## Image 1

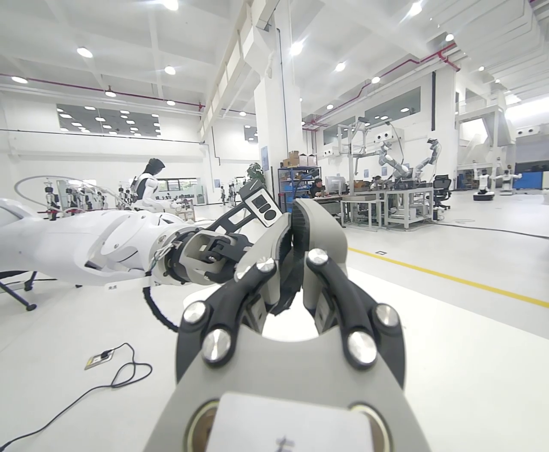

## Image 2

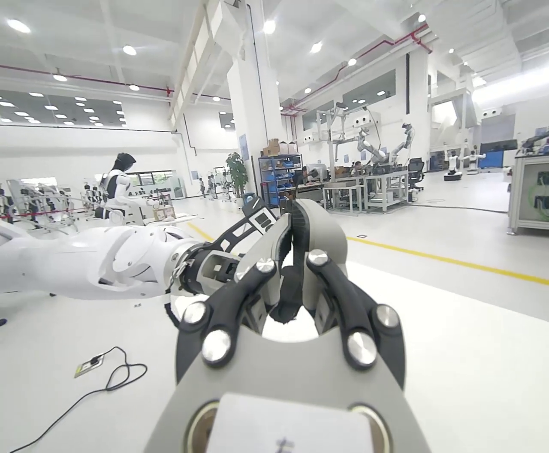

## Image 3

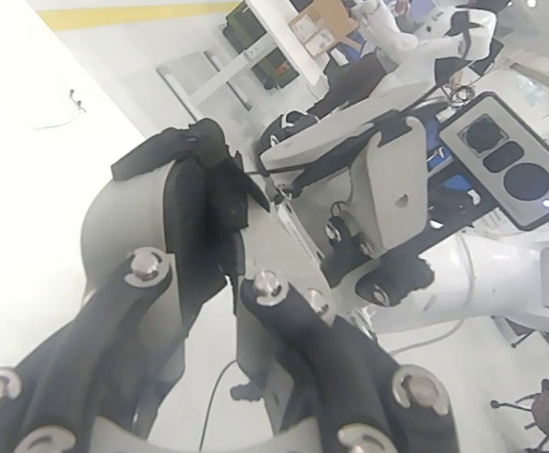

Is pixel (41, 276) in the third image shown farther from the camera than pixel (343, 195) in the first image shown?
no
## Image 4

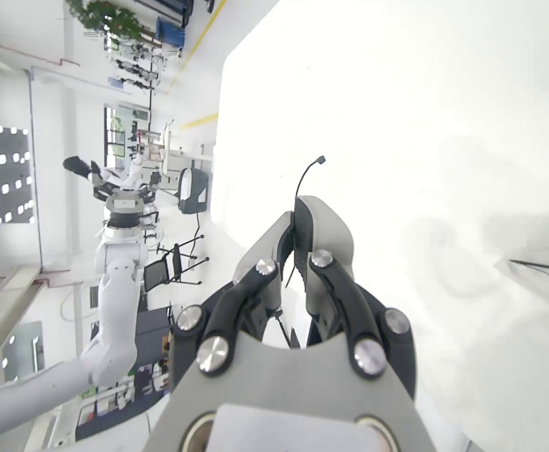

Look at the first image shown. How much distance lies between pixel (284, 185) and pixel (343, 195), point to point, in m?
1.54
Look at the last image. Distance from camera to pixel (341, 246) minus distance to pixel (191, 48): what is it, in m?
-3.49
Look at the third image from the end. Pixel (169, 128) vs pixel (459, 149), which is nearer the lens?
pixel (459, 149)
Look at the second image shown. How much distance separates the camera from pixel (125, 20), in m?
4.56
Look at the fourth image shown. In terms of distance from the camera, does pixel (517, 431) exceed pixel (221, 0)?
no
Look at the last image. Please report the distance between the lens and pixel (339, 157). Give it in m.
0.30
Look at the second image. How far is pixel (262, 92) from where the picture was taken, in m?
4.77
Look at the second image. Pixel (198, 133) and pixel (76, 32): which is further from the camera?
pixel (198, 133)
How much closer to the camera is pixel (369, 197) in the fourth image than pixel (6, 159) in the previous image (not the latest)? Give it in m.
0.11
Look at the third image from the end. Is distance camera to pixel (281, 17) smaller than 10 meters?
yes
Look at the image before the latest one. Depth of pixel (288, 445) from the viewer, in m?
0.07
